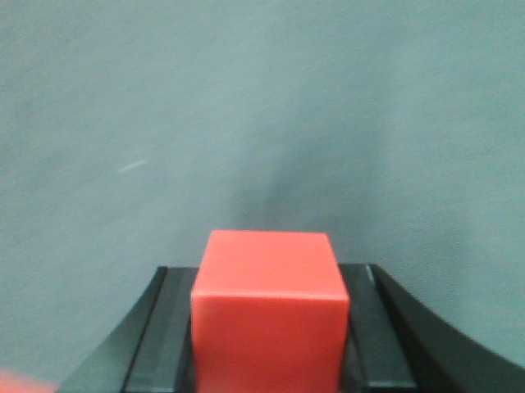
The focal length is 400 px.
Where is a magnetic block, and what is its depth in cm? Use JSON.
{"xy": [271, 299], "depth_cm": 8.4}
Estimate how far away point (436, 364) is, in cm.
7.3
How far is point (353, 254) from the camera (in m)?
0.256
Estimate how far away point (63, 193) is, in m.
0.274
